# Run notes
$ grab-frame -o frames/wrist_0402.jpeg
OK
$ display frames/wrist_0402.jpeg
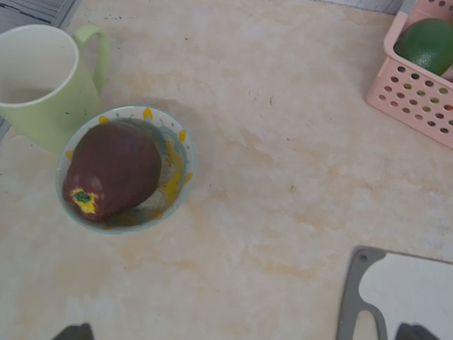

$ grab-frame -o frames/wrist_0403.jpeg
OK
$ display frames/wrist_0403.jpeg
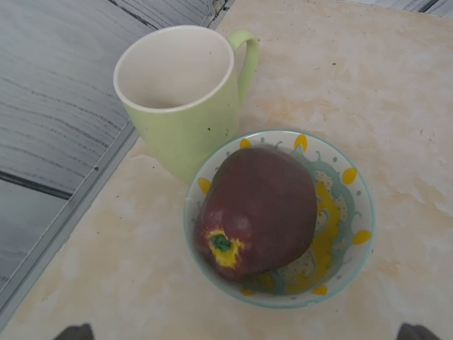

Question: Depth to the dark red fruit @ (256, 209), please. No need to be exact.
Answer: 17 cm

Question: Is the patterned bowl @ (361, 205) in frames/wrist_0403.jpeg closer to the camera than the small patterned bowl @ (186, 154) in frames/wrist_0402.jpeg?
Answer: yes

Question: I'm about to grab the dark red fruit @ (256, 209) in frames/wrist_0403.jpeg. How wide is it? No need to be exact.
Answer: 7 cm

